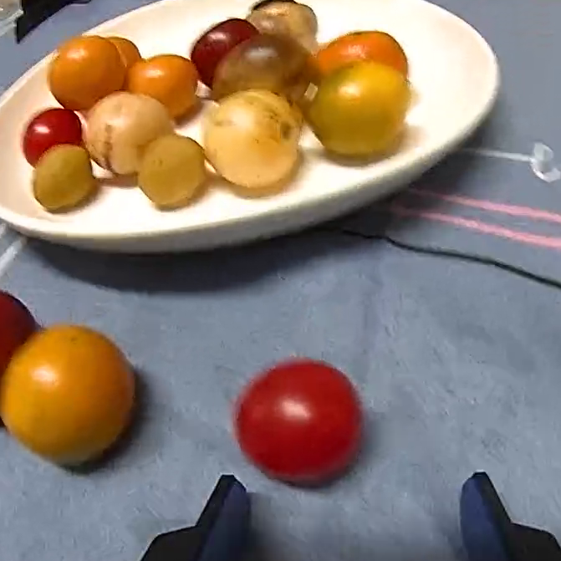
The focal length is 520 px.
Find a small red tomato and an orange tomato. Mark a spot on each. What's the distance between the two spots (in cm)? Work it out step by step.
Small red tomato: at (299, 421), depth ≈ 11.6 cm
Orange tomato: at (67, 392), depth ≈ 11.3 cm
Offset across the image ≈ 5.9 cm
Depth offset = 11.6 - 11.3 = 0.3 cm
Distance = √(offset across the image² + depth offset²) = √(5.9² + 0.3²) = 5.9 cm
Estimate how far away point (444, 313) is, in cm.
15.7
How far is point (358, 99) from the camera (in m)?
0.17
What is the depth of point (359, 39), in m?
0.20
